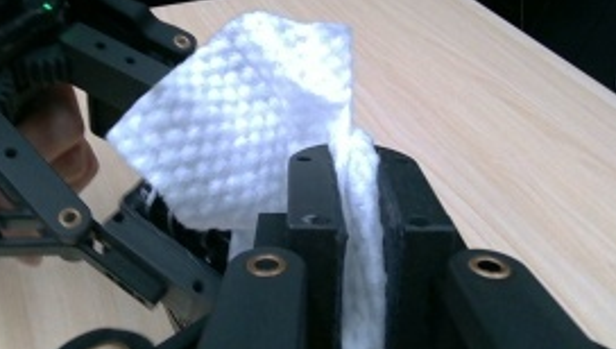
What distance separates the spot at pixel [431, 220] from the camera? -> 7.5 centimeters
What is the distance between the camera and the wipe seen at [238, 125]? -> 11.5 centimeters
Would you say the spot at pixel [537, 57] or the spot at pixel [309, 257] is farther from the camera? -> the spot at pixel [537, 57]
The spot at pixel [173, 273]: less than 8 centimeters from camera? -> no
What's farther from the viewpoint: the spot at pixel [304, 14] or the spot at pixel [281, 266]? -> the spot at pixel [304, 14]
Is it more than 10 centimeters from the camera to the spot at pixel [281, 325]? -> no
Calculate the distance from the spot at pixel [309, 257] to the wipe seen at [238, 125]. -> 5.1 centimeters
